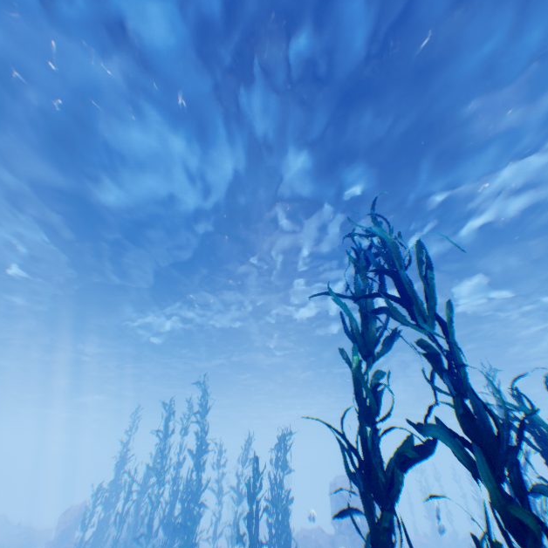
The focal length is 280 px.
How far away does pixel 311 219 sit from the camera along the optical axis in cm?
1194

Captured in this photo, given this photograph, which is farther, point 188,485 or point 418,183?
point 188,485

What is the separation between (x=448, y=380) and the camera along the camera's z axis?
3012mm

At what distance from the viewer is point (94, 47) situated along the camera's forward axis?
24.5ft

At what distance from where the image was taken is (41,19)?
7057 mm

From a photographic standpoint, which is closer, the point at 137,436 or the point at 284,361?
the point at 284,361

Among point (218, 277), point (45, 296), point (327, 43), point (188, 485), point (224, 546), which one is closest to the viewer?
point (327, 43)

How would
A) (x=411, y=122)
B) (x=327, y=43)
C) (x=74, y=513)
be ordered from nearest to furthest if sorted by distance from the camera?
(x=327, y=43), (x=411, y=122), (x=74, y=513)

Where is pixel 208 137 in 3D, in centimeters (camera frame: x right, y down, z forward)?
(-219, -454, 929)

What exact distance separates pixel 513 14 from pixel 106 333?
2566 centimetres

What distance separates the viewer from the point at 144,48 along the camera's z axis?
7467mm

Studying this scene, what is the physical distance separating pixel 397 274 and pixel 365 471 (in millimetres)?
2614

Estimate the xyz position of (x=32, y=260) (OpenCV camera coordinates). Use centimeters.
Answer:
(-1247, -70, 1447)

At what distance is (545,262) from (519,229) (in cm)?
342

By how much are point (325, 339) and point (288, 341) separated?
2844mm

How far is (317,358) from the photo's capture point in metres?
23.8

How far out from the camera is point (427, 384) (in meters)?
28.7

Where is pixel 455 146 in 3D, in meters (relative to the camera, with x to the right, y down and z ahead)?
(6.06, -4.28, 9.33)

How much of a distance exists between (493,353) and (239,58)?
87.8ft

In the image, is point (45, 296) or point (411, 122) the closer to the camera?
point (411, 122)

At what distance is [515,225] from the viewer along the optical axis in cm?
1196

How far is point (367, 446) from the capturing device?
3.44m

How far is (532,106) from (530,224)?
5.60 metres
